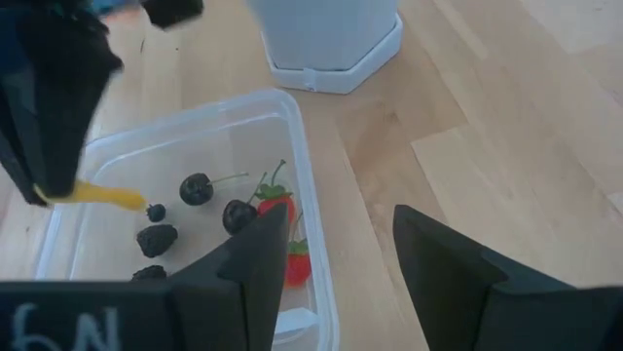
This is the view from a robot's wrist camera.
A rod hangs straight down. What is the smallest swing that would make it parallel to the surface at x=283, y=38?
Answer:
about 7°
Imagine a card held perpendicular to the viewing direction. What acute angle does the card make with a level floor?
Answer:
about 30°
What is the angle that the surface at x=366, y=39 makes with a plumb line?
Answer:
about 7°
